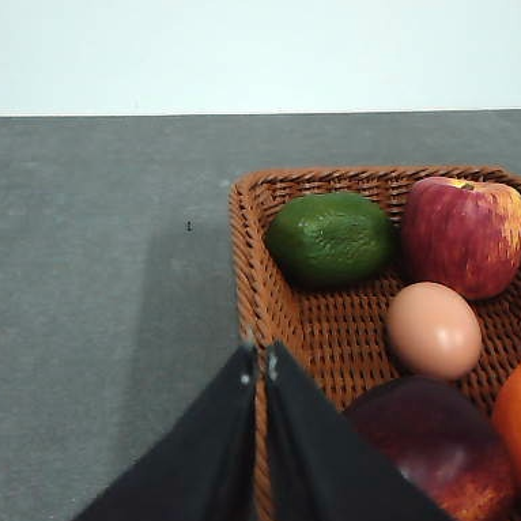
Prompt: Before I pick it up, is the egg at pixel (433, 329) wider than 30 millimetres?
Response: yes

